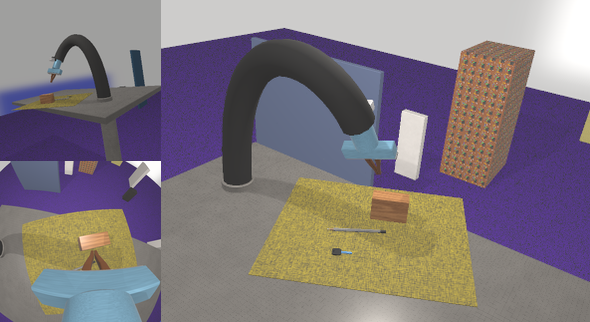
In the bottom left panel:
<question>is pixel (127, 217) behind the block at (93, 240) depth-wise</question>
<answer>Yep</answer>
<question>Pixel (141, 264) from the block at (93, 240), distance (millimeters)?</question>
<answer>312 mm</answer>
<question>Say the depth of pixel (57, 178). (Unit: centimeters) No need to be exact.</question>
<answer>89 cm</answer>
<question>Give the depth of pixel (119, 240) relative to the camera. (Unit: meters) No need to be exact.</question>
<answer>0.32 m</answer>
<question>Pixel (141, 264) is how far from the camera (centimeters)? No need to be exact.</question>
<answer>32 cm</answer>
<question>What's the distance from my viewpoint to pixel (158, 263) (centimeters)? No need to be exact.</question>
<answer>34 cm</answer>
